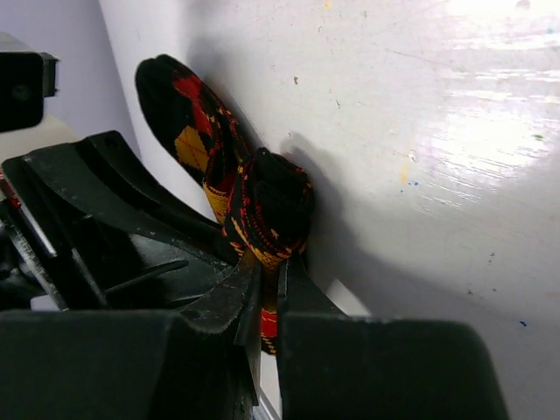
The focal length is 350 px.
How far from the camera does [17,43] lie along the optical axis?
0.172m

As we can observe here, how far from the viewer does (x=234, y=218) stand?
135 millimetres

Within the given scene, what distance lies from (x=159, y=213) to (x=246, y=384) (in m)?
0.127

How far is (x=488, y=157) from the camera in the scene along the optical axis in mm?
73

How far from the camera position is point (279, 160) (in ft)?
0.443

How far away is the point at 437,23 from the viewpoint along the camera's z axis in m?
0.074

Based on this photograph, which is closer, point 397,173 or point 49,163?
point 397,173

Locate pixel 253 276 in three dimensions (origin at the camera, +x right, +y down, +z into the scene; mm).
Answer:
(-10, 21, 104)

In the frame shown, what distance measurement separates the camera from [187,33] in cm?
20.8

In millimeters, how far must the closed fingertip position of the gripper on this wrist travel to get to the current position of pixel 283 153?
43

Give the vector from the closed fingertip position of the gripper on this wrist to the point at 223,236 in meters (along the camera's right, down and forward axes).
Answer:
(-0.024, -0.005, 0.010)

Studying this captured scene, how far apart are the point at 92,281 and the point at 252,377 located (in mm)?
130

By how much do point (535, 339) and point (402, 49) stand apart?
0.074m

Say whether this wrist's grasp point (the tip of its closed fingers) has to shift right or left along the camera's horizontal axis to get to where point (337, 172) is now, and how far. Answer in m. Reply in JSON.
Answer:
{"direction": "right", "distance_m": 0.023}

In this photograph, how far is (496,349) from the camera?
8.6 cm

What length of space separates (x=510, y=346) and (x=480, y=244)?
26 mm

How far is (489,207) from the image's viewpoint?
7.6cm

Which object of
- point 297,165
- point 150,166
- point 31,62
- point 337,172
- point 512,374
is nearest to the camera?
point 512,374

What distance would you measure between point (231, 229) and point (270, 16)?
0.083 meters

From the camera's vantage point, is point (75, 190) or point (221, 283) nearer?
point (221, 283)

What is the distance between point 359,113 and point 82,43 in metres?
0.584

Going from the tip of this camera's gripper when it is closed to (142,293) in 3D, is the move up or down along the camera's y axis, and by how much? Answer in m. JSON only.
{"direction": "down", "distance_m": 0.027}

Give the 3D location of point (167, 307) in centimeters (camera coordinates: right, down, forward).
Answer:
(-6.3, 5.2, 18.1)

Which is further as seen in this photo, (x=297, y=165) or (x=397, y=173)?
(x=297, y=165)

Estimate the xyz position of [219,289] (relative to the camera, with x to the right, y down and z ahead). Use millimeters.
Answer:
(-18, 22, 93)

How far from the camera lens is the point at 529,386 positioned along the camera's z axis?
8.1cm

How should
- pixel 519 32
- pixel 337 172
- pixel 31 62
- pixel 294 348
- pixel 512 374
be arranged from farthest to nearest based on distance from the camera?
pixel 31 62, pixel 337 172, pixel 512 374, pixel 519 32, pixel 294 348
